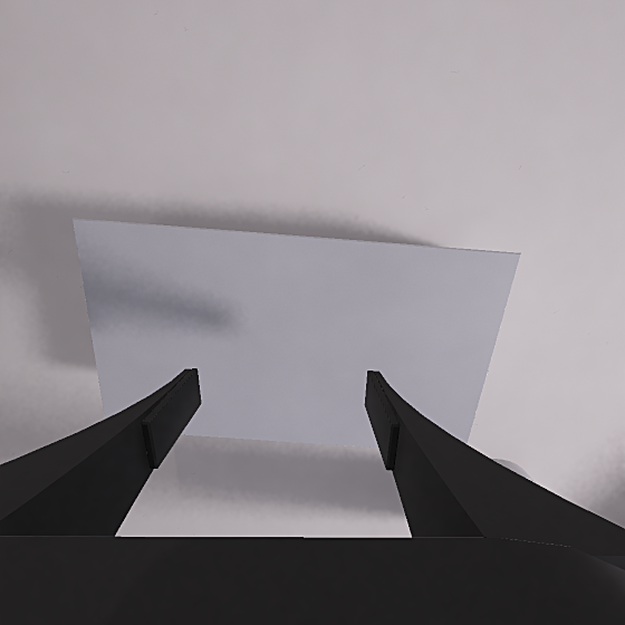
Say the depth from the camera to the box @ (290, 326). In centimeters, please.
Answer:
14.4 cm
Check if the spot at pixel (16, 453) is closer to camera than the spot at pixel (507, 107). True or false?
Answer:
false
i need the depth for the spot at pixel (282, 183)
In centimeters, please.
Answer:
18.3 cm
